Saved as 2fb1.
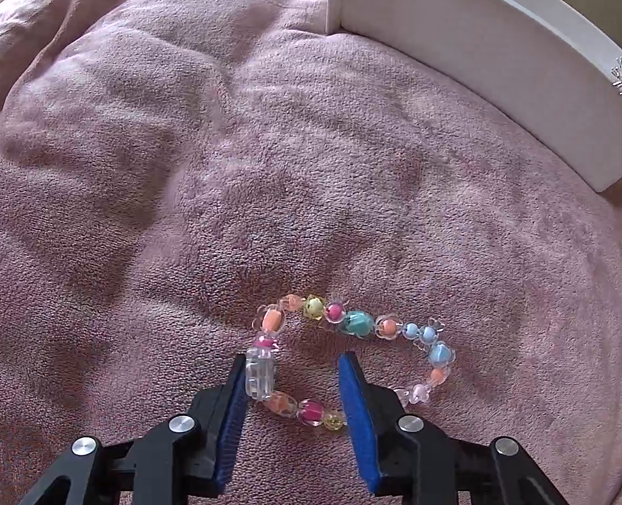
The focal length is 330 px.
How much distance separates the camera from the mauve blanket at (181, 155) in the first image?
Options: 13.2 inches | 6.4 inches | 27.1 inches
6.4 inches
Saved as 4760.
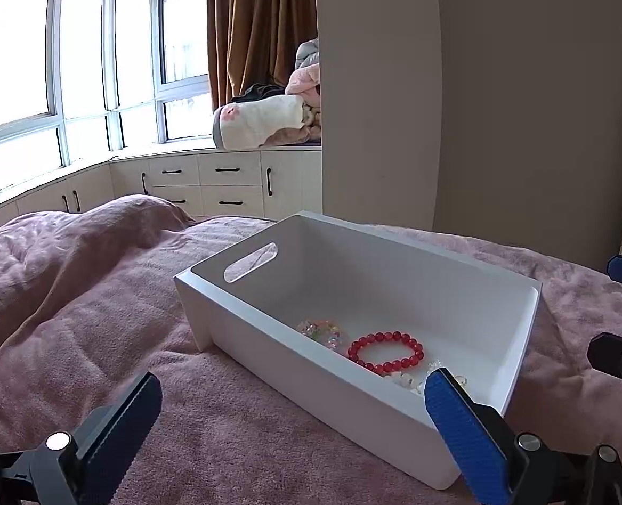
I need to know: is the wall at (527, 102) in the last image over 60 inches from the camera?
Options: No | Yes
No
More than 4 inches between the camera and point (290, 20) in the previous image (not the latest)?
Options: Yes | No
Yes
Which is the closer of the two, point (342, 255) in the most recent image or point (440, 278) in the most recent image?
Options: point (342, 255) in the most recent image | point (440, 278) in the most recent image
point (440, 278) in the most recent image
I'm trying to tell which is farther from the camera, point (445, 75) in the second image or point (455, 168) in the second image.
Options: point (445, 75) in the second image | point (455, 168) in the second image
point (455, 168) in the second image
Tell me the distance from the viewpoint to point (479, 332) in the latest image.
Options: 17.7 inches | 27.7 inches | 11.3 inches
11.3 inches
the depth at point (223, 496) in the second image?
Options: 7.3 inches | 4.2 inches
7.3 inches
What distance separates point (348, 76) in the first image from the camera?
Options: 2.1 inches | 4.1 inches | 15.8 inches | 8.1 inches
8.1 inches
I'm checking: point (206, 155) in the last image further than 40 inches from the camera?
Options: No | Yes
Yes
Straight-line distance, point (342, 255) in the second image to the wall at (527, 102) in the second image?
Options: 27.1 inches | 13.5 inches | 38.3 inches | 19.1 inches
38.3 inches
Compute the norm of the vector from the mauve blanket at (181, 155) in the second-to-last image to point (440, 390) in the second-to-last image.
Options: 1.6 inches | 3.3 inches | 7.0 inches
7.0 inches
